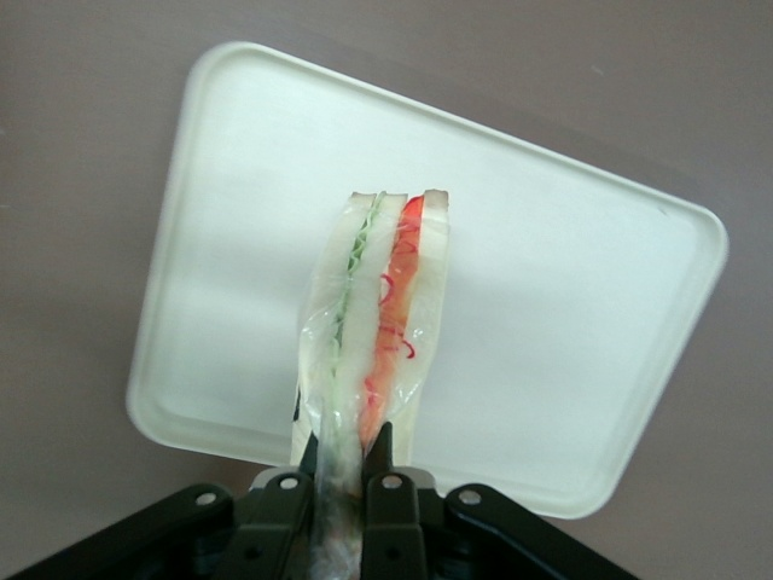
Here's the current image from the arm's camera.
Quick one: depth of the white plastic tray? approx. 0.344 metres
